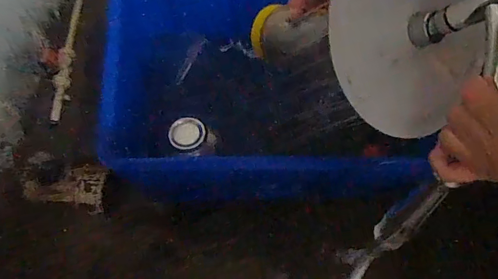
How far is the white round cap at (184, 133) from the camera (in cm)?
61.3
